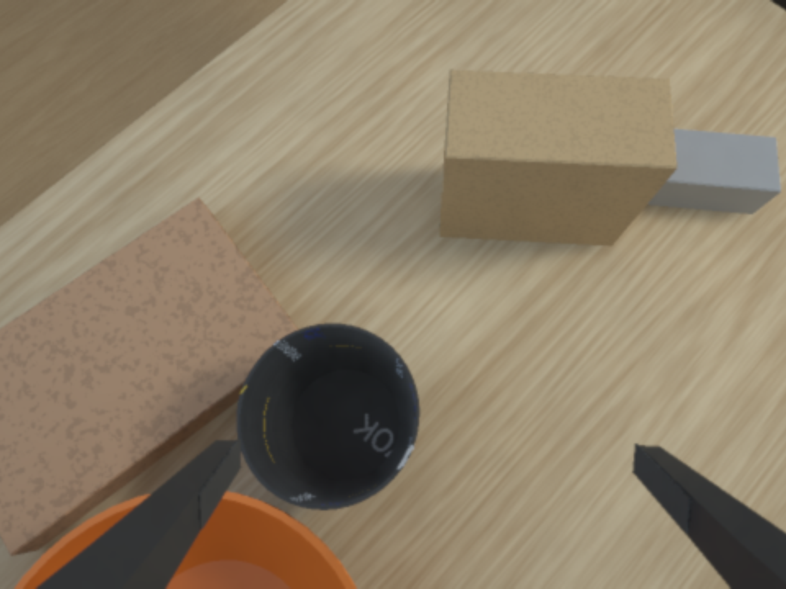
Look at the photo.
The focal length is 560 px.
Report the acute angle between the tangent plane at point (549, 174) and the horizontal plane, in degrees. 90°
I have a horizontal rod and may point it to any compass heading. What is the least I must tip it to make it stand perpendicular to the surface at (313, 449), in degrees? 90°
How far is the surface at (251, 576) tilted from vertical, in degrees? 90°
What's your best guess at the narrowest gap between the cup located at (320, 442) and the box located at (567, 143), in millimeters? 77 millimetres
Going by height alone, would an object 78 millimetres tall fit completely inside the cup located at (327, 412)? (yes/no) no
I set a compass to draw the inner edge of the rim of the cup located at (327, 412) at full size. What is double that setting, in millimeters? 71 millimetres
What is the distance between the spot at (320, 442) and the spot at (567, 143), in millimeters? 180 millimetres
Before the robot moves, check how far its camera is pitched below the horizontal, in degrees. 72°
